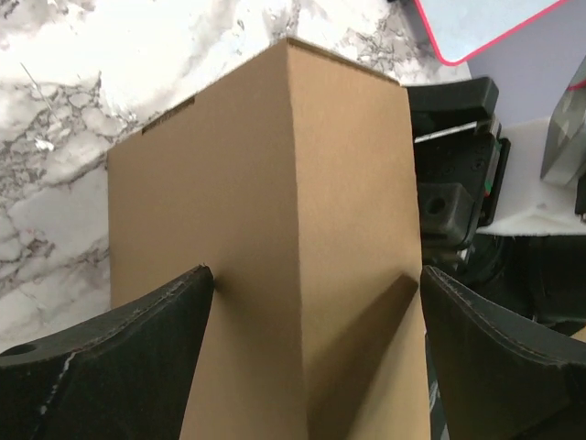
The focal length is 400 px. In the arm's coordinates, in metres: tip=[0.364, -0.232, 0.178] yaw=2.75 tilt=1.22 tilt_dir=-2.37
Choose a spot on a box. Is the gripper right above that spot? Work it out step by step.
Box: at (264, 185)
Spot straight below the gripper: (315, 274)
Offset right in the picture ≈ -0.029 m
Offset up in the picture ≈ 0.027 m
Picture right, in the arm's axes = (cos(yaw), sin(yaw)) = (cos(2.75), sin(2.75)) = (-0.924, 0.382)
Picture up, in the arm's axes = (-sin(yaw), cos(yaw)) = (-0.382, -0.924)
Move = offset right × picture right + offset up × picture up = -0.029 × (-0.924, 0.382) + 0.027 × (-0.382, -0.924) = (0.016, -0.036) m
Goal = tip + move = (0.364, -0.232) + (0.016, -0.036) = (0.380, -0.268) m
Length of the move = √(0.016² + (-0.036)²) = 0.039 m
Lined up (within 0.02 m)? 0.039 ≥ 0.02, so no
